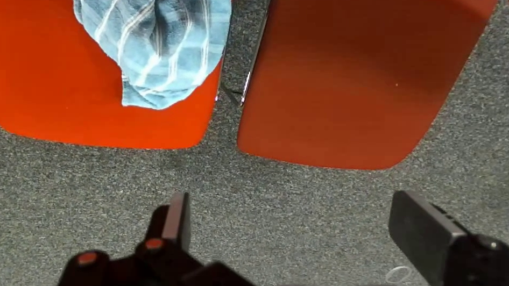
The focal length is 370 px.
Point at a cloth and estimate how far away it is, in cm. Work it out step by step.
Location: (156, 42)
Opposite edges: (92, 38), (226, 38)
Apparent size = 226 - 92 = 134 px
Actual size ~ 22.7 cm
Distance = focal length * actual size / apparent size = 370 * 22.7 / 134 = 62.7 cm
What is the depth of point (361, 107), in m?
0.78
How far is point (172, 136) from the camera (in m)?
0.78
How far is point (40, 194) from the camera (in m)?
1.36
